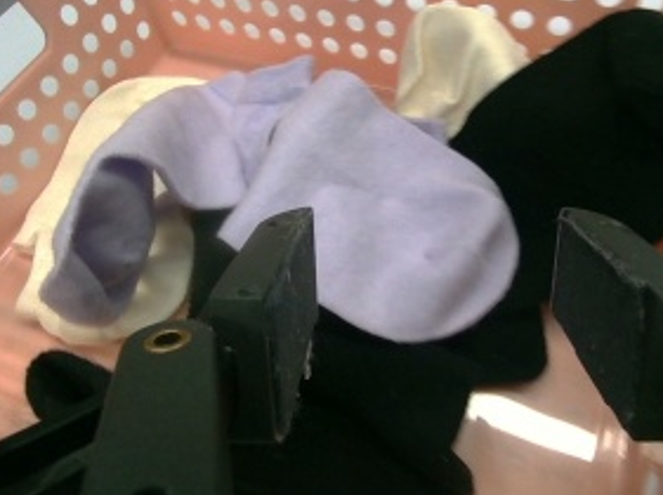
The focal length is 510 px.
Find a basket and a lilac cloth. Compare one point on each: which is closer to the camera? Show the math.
Basket: at (185, 5), depth ≈ 26.2 cm
Lilac cloth: at (418, 262), depth ≈ 17.4 cm
Comparison: 17.4 < 26.2
Closer: lilac cloth
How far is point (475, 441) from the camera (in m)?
0.176
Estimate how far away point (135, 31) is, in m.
0.264
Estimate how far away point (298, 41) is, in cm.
25.6
